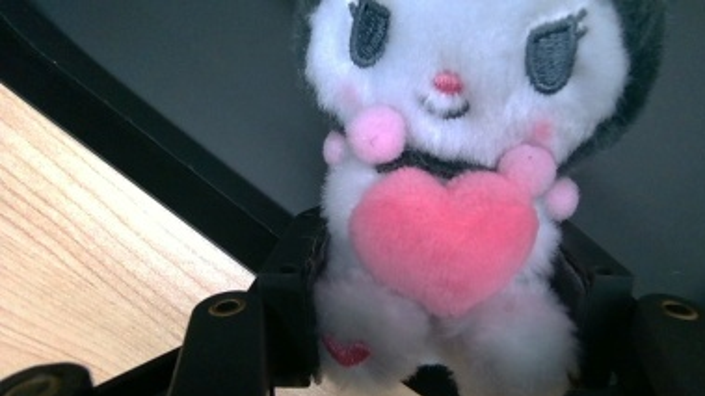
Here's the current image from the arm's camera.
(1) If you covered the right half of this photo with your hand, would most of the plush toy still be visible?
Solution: no
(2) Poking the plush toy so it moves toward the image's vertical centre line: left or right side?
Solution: right
